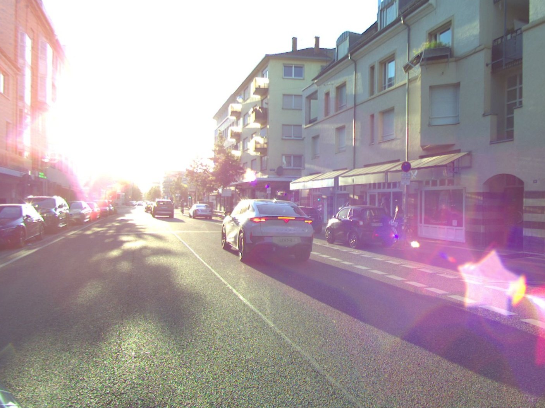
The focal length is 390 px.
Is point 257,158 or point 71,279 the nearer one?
point 71,279

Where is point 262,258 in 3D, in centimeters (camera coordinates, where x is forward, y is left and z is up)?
(879, 22, -119)

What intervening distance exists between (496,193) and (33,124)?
107 feet

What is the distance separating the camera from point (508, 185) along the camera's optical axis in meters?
14.7

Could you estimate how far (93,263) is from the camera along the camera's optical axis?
995 centimetres

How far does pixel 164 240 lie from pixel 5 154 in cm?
1225

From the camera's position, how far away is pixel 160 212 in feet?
116

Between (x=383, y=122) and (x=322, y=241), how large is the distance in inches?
528

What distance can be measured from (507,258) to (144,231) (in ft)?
55.4

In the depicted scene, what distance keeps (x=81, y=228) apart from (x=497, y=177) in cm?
2205

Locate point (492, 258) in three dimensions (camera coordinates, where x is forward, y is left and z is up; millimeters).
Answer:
(11523, -6834, -1656)

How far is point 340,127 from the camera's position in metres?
25.0

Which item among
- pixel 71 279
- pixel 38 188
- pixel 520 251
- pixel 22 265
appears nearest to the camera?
pixel 71 279

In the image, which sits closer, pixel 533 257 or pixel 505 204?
pixel 533 257

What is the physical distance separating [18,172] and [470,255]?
82.1 ft

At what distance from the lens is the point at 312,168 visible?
29163 mm

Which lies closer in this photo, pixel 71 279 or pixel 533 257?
pixel 71 279

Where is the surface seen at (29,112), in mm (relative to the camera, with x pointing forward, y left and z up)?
(28880, 17267, 6368)

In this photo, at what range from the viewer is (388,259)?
1171 centimetres

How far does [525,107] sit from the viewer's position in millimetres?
12360

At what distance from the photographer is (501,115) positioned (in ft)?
48.0

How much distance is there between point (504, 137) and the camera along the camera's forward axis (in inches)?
577

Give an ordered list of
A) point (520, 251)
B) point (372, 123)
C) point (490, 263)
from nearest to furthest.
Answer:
point (490, 263) → point (520, 251) → point (372, 123)
